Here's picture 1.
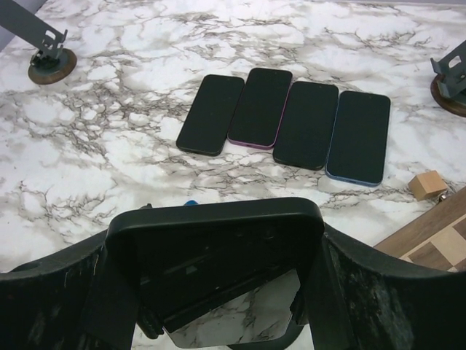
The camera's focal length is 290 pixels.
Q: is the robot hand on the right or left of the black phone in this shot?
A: left
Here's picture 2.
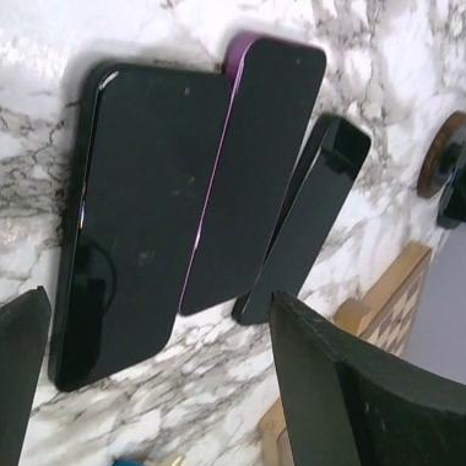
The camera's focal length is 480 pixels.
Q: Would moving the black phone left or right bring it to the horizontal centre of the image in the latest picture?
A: right
